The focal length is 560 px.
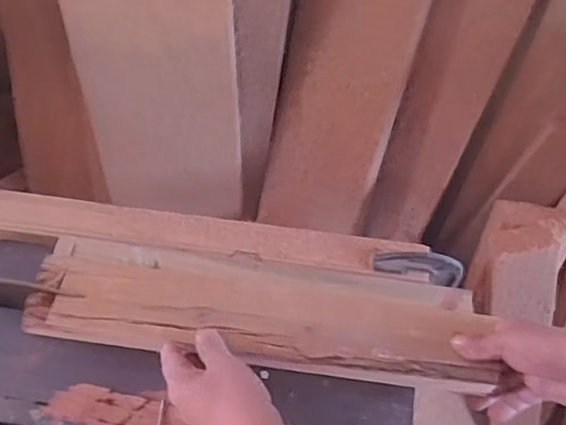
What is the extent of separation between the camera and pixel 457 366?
531 mm

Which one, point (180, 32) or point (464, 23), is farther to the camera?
point (180, 32)

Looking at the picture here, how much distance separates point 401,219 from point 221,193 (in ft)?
0.98

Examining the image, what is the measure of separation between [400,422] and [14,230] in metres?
0.48

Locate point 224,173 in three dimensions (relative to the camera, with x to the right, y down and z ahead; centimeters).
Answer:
(-9.5, -6.4, 90.5)

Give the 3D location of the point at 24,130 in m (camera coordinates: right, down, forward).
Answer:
(-0.478, -0.152, 1.034)

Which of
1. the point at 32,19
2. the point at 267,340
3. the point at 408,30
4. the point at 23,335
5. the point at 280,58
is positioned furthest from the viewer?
the point at 32,19

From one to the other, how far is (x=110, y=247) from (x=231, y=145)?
1.005 ft

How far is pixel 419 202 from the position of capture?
81.4 centimetres

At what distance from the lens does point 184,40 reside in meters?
0.76

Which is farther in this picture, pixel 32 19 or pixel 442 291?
pixel 32 19

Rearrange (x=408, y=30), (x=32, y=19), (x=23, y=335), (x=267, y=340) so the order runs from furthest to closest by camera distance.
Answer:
(x=32, y=19)
(x=408, y=30)
(x=23, y=335)
(x=267, y=340)

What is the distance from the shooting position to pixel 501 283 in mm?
704

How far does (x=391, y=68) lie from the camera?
0.72 meters

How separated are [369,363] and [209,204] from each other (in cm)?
48.3

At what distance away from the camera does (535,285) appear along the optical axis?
70.4 centimetres

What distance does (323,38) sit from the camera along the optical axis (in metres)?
0.74

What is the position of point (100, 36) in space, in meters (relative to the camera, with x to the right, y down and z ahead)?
(-0.250, -0.242, 0.763)

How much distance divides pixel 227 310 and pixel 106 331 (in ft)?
0.41

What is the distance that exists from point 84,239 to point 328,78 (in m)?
0.38

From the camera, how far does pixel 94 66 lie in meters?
0.80

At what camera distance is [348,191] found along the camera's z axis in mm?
802

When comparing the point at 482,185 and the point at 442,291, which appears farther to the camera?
the point at 482,185
